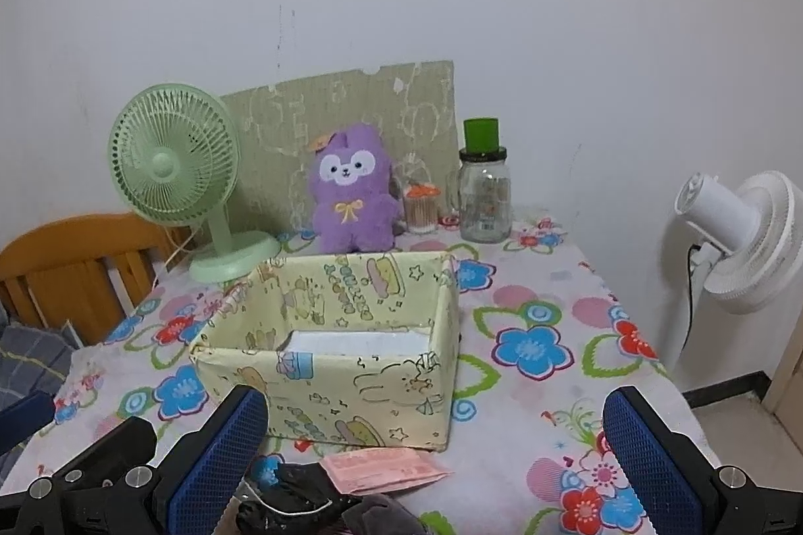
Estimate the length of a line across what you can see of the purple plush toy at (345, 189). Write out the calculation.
Actual size ≈ 12.7 cm
Opposite edges: (311, 193), (389, 185)
Size in the image = √((389 − 311)² + (193 − 185)²) = 78 px
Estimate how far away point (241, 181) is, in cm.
70.0
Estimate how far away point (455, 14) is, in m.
0.583
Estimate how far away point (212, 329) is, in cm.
29.8
